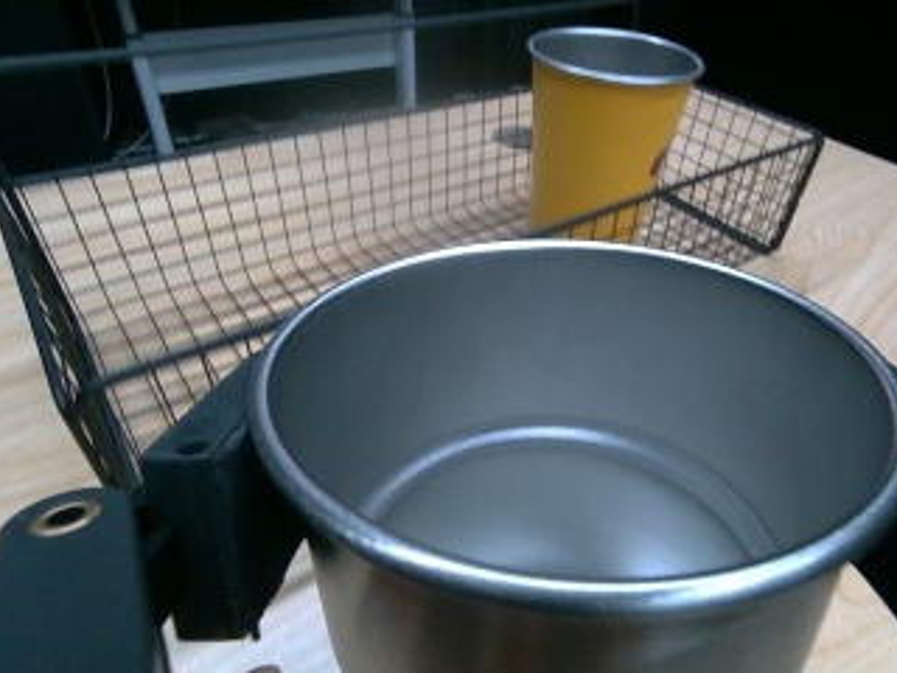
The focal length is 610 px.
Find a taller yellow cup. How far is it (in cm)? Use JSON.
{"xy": [612, 107], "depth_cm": 27.2}
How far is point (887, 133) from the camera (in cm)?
91.3
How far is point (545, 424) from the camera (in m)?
0.129
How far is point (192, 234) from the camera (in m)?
0.359
